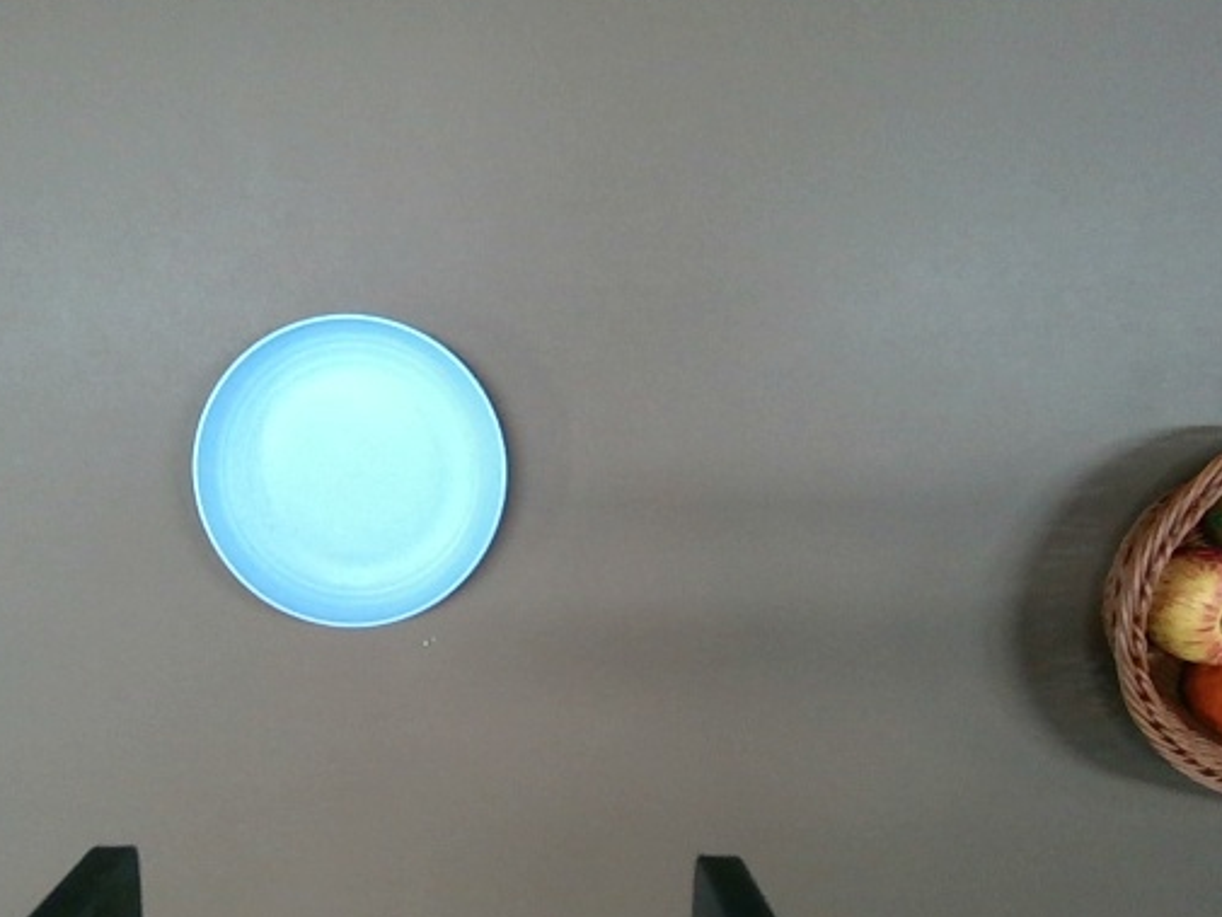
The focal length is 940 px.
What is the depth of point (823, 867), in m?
0.668
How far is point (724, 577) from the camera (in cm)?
63.2
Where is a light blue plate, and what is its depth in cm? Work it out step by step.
Location: (349, 441)
Edge pixels: (194, 470), (506, 470)
Size in the image = 506 - 194 = 312 px
True size: about 19.9 cm
Distance = focal length * true size / size in the image = 940 * 19.9 / 312 = 60.0 cm
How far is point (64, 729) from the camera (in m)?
0.651
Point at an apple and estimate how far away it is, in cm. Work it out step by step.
Location: (1199, 598)
Edge pixels: (1196, 550), (1196, 661)
Size in the image = 661 - 550 = 111 px
True size: about 6.8 cm
Distance = focal length * true size / size in the image = 940 * 6.8 / 111 = 57.6 cm
